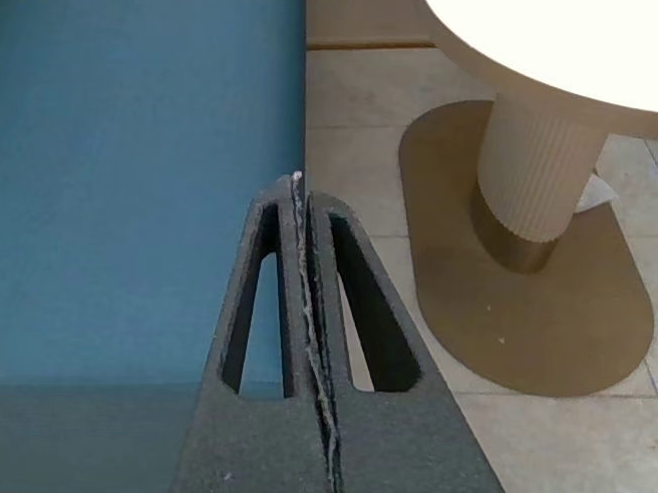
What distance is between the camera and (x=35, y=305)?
0.612 meters

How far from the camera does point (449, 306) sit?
1178 millimetres

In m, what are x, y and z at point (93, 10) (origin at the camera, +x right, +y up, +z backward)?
(-0.362, 0.366, -0.962)

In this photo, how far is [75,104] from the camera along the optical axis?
2.659 feet

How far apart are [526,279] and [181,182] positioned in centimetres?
72.5

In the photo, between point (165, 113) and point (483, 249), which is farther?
point (483, 249)

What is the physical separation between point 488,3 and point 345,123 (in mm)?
1045

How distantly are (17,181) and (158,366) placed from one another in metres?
0.308

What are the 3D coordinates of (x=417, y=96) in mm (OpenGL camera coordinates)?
(202, 350, -1555)

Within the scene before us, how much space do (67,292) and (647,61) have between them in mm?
516

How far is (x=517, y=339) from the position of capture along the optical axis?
114.4 cm

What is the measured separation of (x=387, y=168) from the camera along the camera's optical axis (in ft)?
4.576

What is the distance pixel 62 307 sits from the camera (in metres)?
0.613

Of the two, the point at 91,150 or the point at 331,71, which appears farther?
the point at 331,71

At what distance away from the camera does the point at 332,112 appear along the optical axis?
150.1 centimetres

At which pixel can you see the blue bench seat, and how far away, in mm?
(95, 161), 742 mm

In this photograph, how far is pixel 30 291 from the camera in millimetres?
622

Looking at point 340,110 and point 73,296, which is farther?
point 340,110
